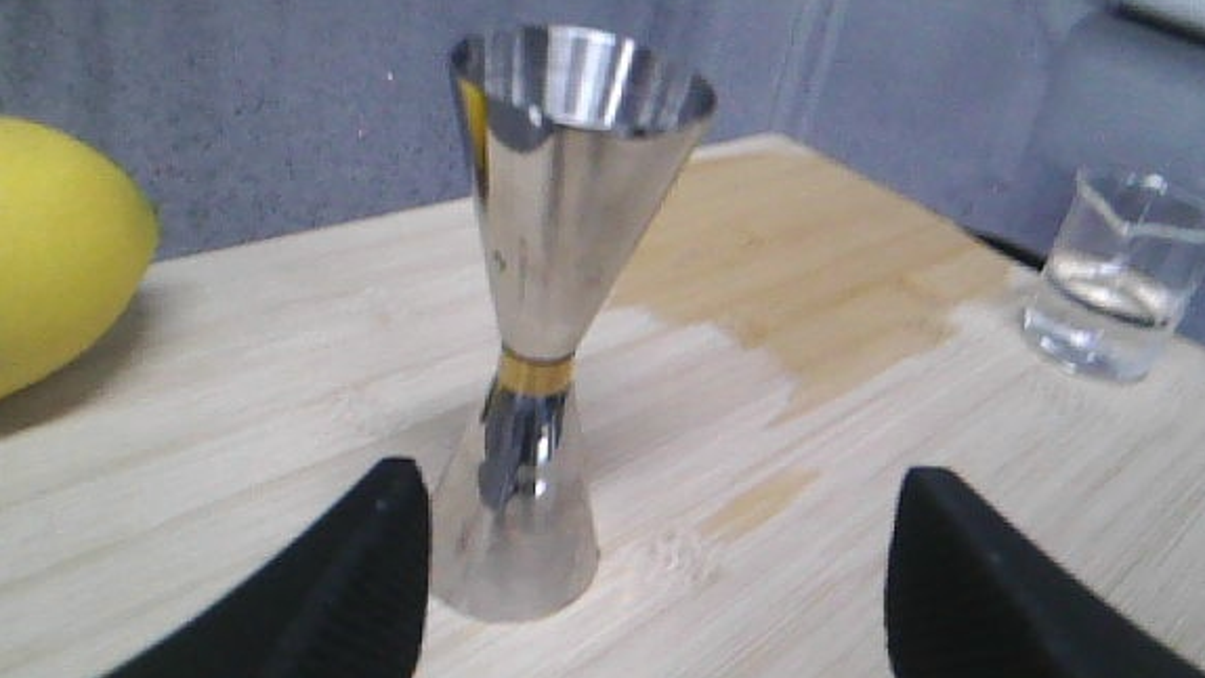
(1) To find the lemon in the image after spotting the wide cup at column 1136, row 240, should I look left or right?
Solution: Left.
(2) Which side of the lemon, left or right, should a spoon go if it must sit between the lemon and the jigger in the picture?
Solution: Right.
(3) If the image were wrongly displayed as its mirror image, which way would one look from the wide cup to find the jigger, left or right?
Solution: Right.
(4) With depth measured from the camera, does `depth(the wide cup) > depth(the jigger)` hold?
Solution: Yes.
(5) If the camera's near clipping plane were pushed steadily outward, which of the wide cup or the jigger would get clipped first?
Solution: The jigger.
